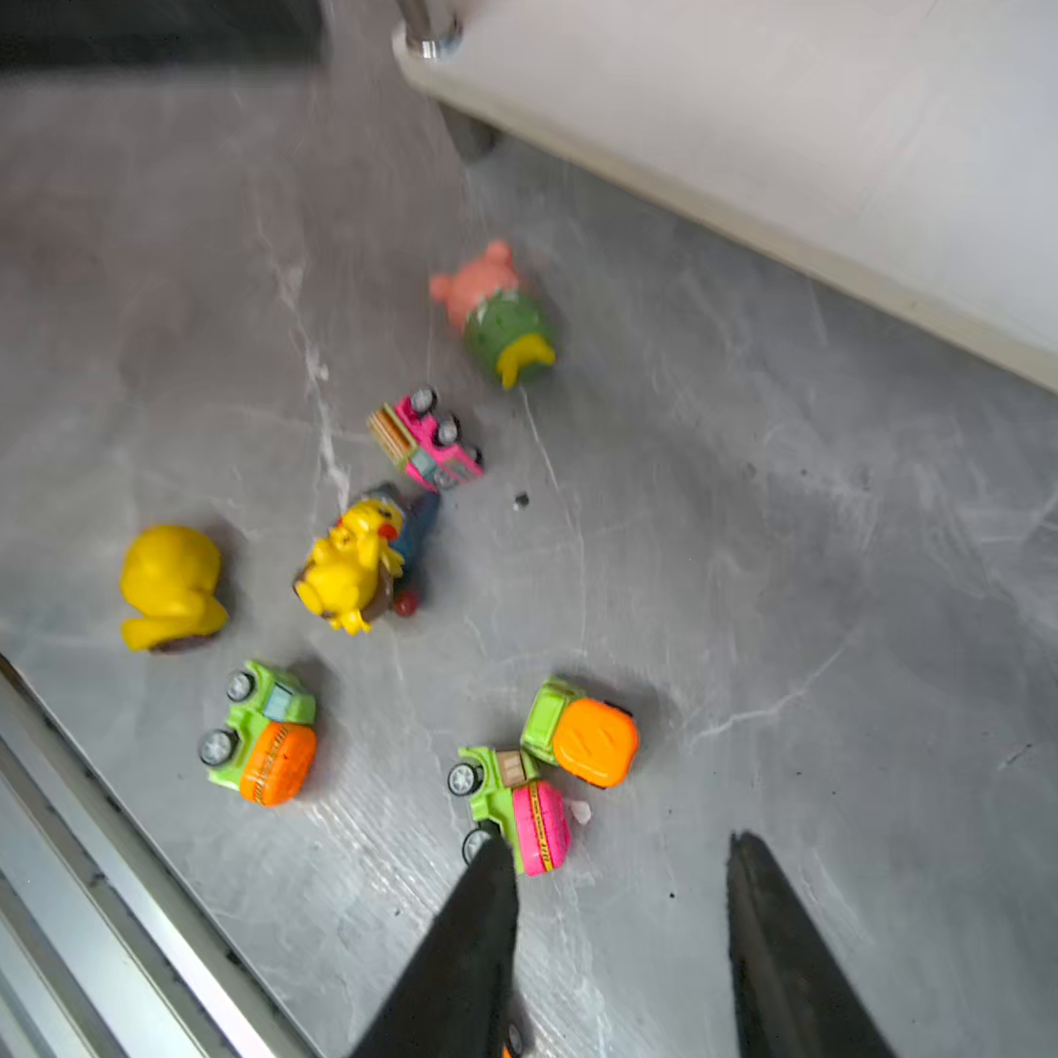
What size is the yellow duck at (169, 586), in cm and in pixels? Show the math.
True size ≈ 5.0 cm
Endpoints: (162, 526), (177, 643)
Size in the image = √((177 - 162)² + (643 - 526)²) = 118 px
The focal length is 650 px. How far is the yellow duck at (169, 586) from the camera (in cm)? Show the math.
Depth = focal length × true size / size in the image = 650 × 5.0 / 118 = 27.5 cm
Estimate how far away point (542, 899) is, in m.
0.252
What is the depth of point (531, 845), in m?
0.236
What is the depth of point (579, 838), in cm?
25.8
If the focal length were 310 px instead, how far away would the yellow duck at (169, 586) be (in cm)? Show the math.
Depth = focal length × true size / size in the image = 310 × 5.0 / 118 = 13.1 cm
